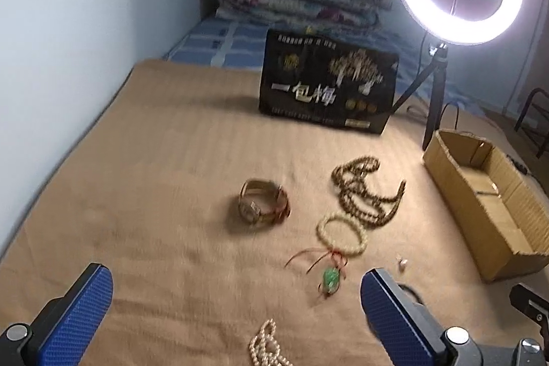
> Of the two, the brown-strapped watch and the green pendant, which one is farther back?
brown-strapped watch
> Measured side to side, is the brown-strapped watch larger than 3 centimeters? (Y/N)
Y.
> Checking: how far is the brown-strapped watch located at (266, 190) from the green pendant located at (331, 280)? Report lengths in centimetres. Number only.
13.4
